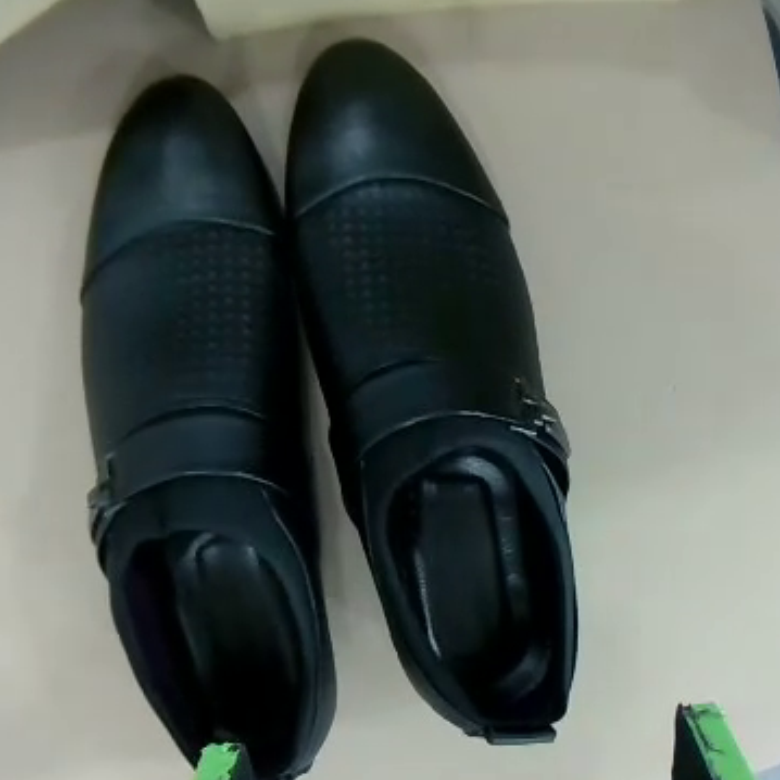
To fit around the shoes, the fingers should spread 3.1 inches.
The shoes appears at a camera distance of 9.7 inches.
